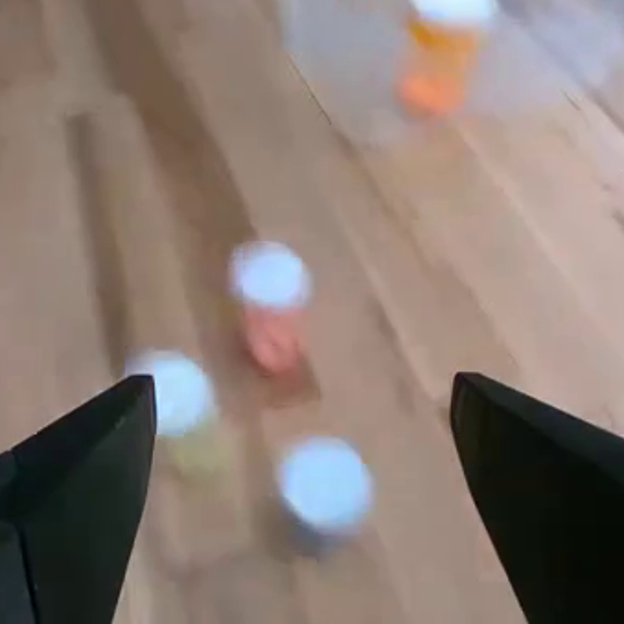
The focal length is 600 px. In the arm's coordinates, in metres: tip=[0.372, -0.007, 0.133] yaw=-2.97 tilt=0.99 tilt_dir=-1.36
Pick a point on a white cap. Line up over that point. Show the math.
White cap: pixel (326, 485)
Spot straight below the gripper: (313, 518)
Gap right in the picture: about 0.004 m
Gap up in the picture: about 0.010 m
Picture right, in the arm's axes = (cos(yaw), sin(yaw)) = (cos(-2.97), sin(-2.97)) = (-0.985, -0.171)
Picture up, in the arm's axes = (-sin(yaw), cos(yaw)) = (0.171, -0.985)
Move = gap right * picture right + gap up * picture up = 0.004 * (-0.985, -0.171) + 0.010 * (0.171, -0.985) = (-0.002, -0.011) m
Goal = tip + move = (0.372, -0.007) + (-0.002, -0.011) = (0.370, -0.018) m
Distance to move = sqrt((-0.002)^2 + (-0.011)^2) = 0.011 m
Lined up before moving (within 0.02 m)? 0.011 < 0.02, so yes
